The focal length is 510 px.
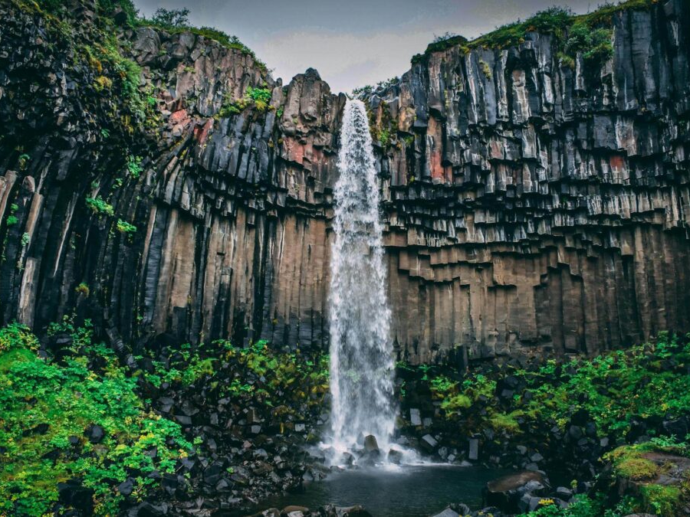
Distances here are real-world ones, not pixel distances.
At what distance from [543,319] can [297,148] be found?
39.3 feet

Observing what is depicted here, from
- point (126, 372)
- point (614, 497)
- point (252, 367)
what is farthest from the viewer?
point (252, 367)

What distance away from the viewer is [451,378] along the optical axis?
19.7 metres

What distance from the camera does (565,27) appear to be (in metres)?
20.6

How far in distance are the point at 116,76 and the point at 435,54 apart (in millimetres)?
12653

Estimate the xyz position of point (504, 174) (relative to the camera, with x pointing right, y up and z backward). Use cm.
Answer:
(628, 333, -2012)

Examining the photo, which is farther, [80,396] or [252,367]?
[252,367]

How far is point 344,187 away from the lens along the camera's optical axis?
21064mm

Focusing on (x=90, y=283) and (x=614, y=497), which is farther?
(x=90, y=283)

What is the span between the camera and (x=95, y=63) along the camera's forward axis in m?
15.4

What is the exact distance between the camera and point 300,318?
20.0 meters

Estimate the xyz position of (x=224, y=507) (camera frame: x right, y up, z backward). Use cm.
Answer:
(-273, -565, -1162)

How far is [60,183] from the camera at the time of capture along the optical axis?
1431 centimetres

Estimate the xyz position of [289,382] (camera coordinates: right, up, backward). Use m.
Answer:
(-1.92, -4.30, -17.72)

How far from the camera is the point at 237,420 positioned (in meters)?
15.2

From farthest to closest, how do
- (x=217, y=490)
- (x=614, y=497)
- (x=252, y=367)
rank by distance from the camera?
(x=252, y=367) → (x=217, y=490) → (x=614, y=497)

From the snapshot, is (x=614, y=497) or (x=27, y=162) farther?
(x=27, y=162)

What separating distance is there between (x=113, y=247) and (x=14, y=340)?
416cm

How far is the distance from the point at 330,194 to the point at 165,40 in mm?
8362

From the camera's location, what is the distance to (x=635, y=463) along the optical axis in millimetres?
8301

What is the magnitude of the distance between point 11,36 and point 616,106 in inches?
766

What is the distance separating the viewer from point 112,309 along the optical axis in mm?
15403

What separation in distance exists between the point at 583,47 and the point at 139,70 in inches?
651
